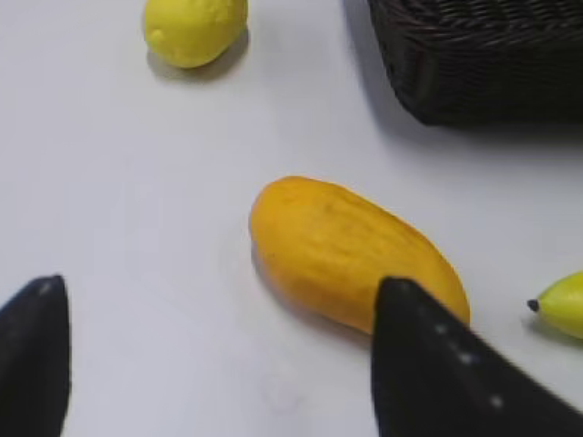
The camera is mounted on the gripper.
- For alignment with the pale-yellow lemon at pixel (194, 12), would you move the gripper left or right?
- left
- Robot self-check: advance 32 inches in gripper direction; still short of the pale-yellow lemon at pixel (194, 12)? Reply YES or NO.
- NO
